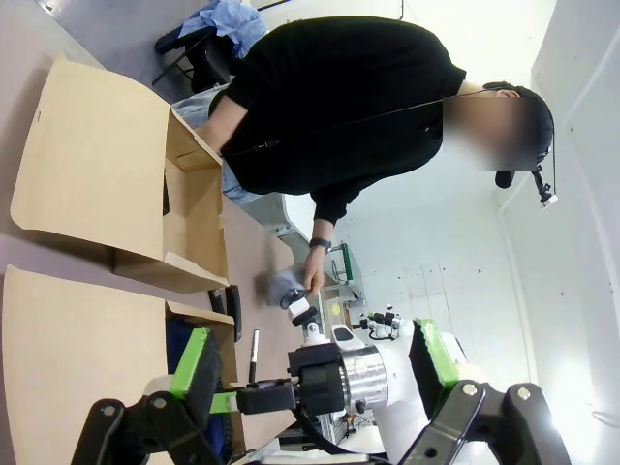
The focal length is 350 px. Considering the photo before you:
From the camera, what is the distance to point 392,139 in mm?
764

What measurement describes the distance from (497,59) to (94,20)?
9.290ft

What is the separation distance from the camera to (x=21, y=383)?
19.7cm

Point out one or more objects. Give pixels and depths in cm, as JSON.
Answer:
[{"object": "person", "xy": [329, 108], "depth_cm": 72.0}]

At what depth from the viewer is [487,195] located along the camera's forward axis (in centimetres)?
359.1

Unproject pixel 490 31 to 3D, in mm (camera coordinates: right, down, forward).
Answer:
(1367, -1560, 2088)

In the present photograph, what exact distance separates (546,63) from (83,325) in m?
3.274

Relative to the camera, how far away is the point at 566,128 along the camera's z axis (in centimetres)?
217.7

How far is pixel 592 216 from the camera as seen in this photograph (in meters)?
2.028

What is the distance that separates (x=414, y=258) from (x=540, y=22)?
8.406 ft

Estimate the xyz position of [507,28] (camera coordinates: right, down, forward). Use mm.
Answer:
(1501, -1593, 2039)

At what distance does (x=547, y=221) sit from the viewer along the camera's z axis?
8.710 feet

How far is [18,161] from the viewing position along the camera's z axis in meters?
0.282

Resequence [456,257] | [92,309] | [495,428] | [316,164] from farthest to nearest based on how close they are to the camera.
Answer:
1. [456,257]
2. [316,164]
3. [92,309]
4. [495,428]

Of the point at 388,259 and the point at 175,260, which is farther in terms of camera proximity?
the point at 388,259

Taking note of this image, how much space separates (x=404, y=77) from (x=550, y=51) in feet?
8.323

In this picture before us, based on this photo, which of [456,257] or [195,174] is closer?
[195,174]

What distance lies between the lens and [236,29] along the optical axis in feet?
5.625
